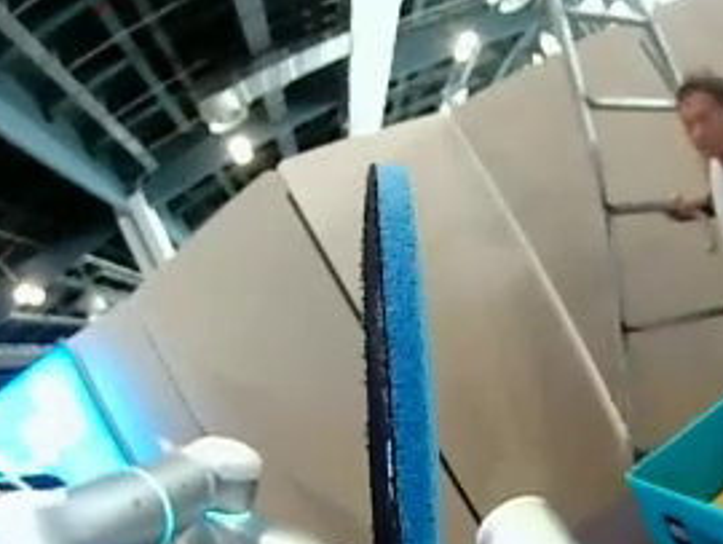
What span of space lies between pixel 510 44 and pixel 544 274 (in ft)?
15.577

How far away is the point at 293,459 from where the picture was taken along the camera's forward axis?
1.849 m

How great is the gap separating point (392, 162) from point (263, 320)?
692 millimetres

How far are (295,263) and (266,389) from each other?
1.443 feet

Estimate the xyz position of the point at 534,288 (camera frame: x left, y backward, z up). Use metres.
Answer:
(-0.628, -2.000, -0.047)

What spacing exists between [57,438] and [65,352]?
0.997ft

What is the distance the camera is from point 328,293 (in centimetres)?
175.1

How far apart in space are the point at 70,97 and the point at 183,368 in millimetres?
4270

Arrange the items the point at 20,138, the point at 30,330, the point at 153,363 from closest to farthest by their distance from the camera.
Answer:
the point at 153,363 → the point at 20,138 → the point at 30,330

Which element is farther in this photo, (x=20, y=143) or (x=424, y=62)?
(x=424, y=62)

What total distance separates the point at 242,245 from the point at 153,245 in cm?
473.2

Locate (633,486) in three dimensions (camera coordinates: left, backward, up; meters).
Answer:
(-0.393, -0.703, -0.299)

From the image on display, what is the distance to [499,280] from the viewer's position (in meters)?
1.953

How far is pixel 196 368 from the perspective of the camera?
1950 millimetres

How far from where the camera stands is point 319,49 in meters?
5.385

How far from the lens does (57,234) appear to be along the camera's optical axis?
599.5 cm

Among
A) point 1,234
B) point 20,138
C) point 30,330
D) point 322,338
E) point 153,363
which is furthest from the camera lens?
point 30,330

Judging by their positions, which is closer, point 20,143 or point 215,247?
point 215,247

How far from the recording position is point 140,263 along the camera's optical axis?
617.4 centimetres

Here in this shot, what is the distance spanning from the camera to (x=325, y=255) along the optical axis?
173.7 cm

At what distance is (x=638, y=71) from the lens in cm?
188.5

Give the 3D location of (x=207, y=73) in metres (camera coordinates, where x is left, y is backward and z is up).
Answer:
(1.640, -5.594, 2.146)

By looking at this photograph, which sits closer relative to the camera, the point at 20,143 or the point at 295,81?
the point at 20,143
